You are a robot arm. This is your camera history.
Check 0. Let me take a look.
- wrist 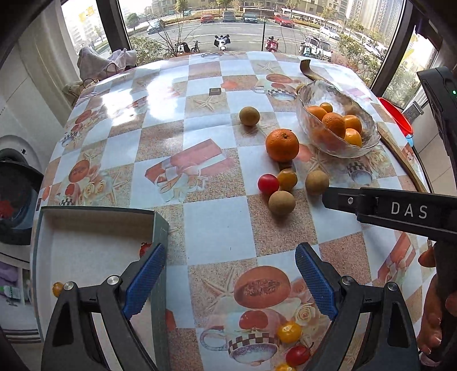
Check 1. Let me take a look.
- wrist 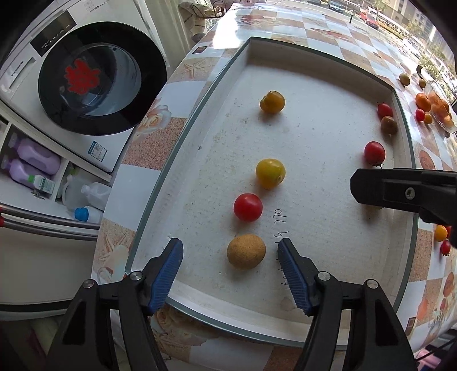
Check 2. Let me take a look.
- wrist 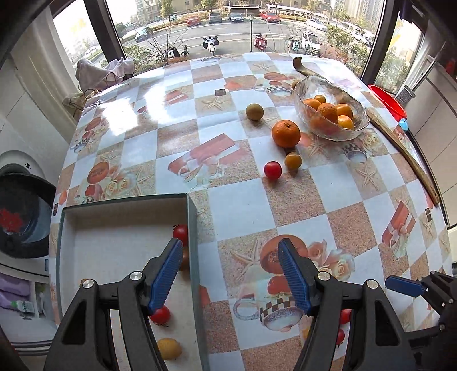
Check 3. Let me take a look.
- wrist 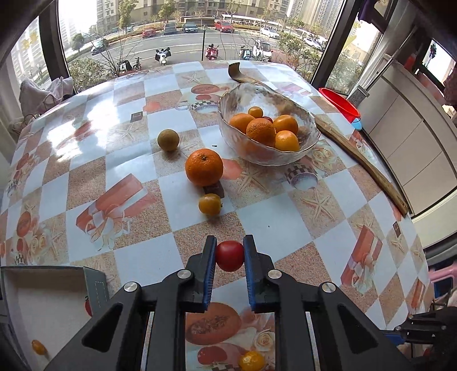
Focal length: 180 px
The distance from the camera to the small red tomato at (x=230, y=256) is 10.9 cm.
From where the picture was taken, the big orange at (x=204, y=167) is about 16.3 cm away.
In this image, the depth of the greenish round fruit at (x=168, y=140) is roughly 18.7 cm.
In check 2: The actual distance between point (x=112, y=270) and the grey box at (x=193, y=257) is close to 11.6 cm.
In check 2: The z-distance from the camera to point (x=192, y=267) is 14.7 cm.
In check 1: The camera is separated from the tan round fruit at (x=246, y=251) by 10.5 cm.
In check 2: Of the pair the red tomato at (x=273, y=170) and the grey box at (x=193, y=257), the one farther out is the red tomato.
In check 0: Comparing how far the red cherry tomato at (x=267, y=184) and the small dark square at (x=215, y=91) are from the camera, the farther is the small dark square.
